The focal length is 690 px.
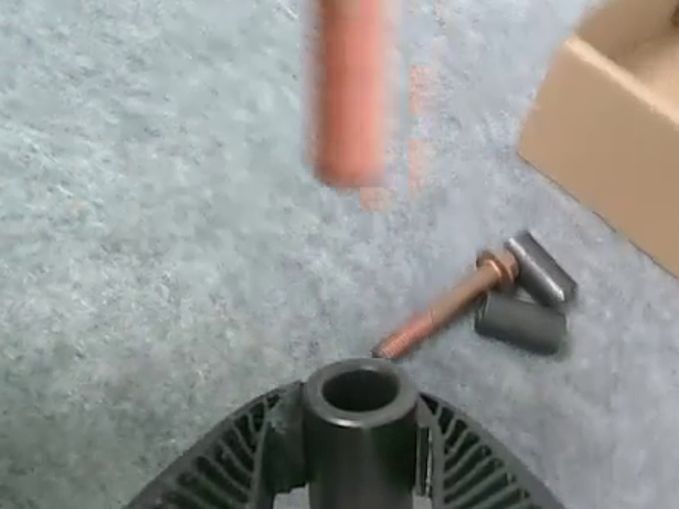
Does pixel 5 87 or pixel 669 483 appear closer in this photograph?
pixel 669 483

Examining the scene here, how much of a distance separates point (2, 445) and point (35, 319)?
0.157ft

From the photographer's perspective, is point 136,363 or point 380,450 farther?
point 136,363

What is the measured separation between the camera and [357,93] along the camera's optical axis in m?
0.106

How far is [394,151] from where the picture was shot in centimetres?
33.6

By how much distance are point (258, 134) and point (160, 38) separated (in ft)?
0.248

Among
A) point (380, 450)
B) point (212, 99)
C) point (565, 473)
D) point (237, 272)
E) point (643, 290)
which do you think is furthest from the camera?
point (212, 99)

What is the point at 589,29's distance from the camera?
12.77 inches

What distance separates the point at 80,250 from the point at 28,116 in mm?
76

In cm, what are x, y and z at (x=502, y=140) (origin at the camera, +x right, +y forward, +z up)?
(8.4, 35.2, 5.9)

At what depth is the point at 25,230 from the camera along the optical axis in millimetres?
283

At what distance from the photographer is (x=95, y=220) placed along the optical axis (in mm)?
291

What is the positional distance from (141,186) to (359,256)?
97mm

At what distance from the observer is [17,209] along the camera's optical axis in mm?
288

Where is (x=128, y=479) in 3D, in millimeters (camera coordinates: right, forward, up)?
(-70, 234, -75)

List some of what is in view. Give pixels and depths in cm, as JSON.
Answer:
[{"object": "sleeve", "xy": [357, 505], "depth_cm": 11.8}]

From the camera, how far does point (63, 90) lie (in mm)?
328

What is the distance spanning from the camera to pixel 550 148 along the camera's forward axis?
1.083ft
